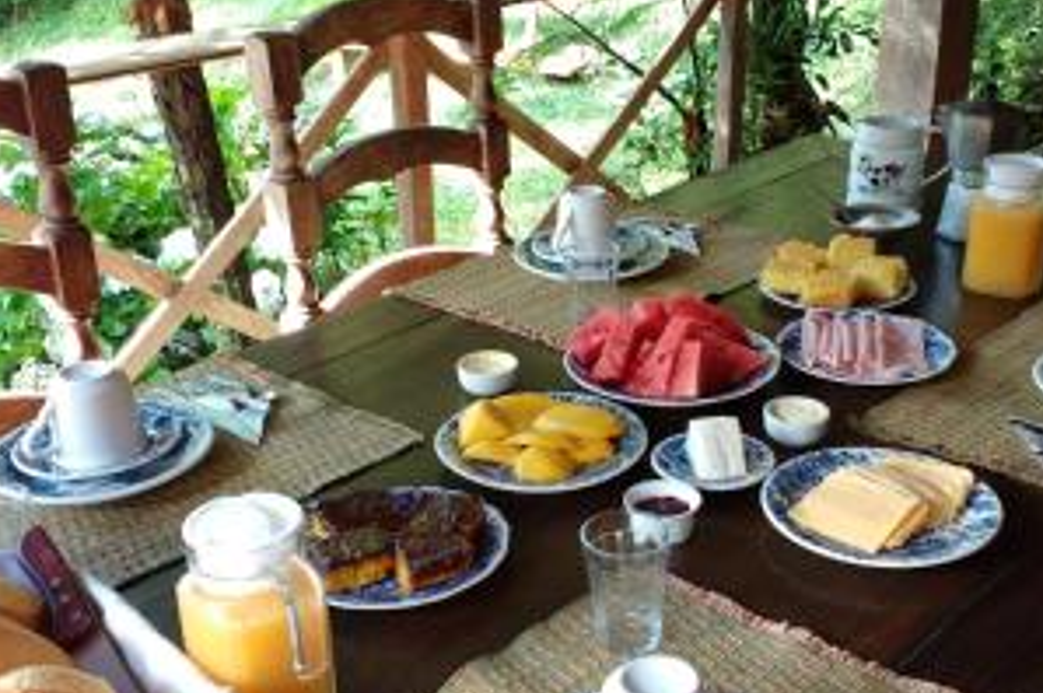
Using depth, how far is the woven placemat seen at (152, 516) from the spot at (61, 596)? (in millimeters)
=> roughly 208 mm
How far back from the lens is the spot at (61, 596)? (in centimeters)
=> 123.2 cm, roughly.
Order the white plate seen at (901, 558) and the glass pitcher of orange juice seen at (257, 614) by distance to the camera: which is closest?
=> The glass pitcher of orange juice is closer to the camera.
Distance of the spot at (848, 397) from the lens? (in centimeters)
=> 164.5 cm or so.
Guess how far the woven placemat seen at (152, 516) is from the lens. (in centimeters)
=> Maybe 143.7 cm.
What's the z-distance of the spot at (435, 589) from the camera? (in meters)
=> The spot at (435, 589) sits about 1.314 m away.
